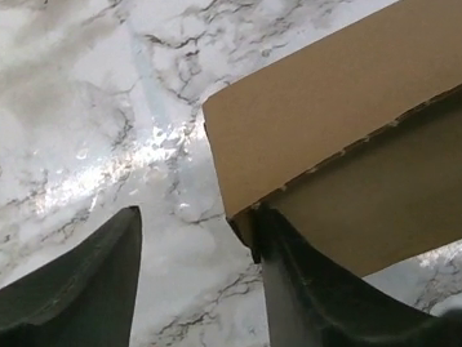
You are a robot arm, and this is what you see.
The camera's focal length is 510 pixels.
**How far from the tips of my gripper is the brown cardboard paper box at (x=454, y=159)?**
I estimate 78 mm.

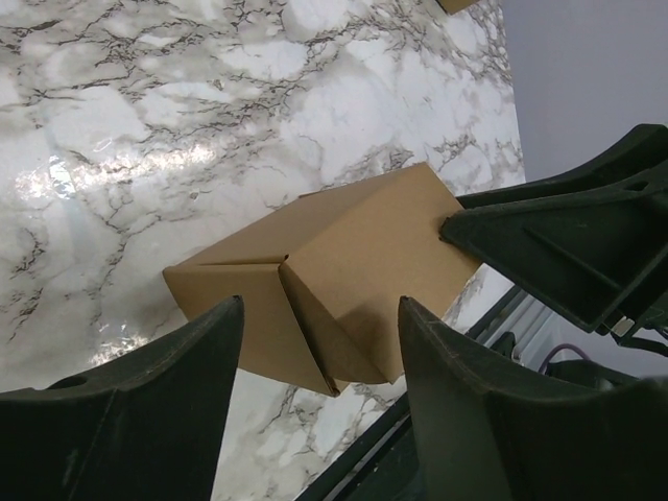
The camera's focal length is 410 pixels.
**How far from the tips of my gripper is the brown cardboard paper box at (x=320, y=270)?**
I estimate 13 mm.

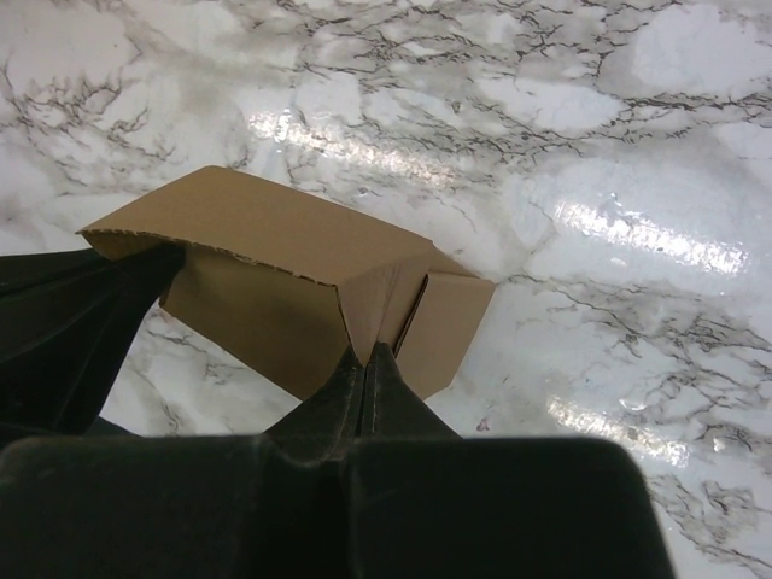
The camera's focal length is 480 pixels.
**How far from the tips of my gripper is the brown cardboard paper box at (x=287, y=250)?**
I estimate 41 mm.

